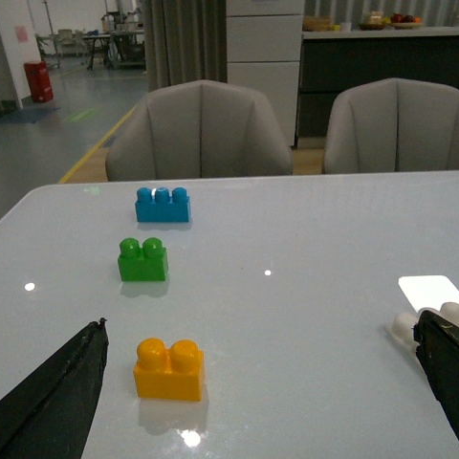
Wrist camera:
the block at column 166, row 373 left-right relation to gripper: left
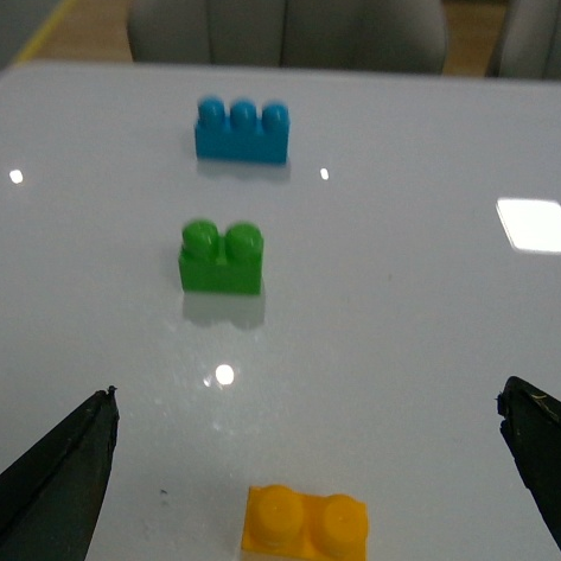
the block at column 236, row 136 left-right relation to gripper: left
